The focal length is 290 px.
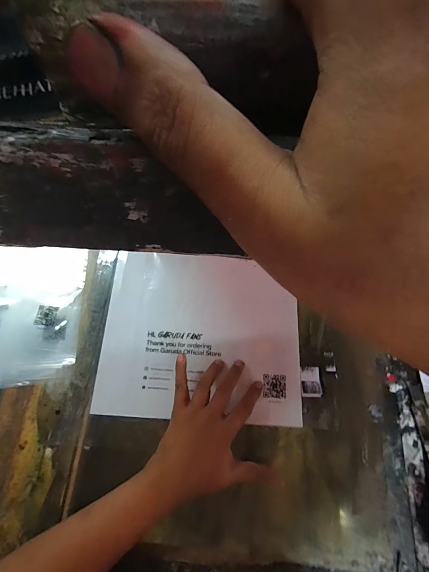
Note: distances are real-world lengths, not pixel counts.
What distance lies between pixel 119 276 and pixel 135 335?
0.341ft

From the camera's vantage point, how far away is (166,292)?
0.464 m

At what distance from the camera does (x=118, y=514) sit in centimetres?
32.3

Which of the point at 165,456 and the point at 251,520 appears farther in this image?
the point at 251,520

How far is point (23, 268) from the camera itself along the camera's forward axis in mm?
480

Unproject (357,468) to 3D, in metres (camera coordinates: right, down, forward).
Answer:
(0.189, 0.240, 0.379)

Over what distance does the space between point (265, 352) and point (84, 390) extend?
0.895ft

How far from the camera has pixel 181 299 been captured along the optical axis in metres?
0.459

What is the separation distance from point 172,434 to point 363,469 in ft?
0.830

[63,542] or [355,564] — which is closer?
[63,542]

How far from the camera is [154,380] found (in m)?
0.421

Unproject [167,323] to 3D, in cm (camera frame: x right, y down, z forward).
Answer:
(-7.3, 5.8, 44.9)

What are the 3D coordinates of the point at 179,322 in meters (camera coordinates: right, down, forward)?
(-0.054, 0.057, 0.449)

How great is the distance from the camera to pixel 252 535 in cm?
43.6

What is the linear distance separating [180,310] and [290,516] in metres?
0.367

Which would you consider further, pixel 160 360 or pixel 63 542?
pixel 160 360

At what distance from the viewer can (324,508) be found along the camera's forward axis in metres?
0.445

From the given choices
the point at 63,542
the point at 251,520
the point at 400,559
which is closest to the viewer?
the point at 63,542

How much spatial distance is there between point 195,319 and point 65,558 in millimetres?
302

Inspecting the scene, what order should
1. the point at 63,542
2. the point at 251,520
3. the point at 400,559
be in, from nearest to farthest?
1. the point at 63,542
2. the point at 400,559
3. the point at 251,520

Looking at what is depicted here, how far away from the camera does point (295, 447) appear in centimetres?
50.0

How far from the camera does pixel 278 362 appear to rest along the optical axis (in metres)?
0.425

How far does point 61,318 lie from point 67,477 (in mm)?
221
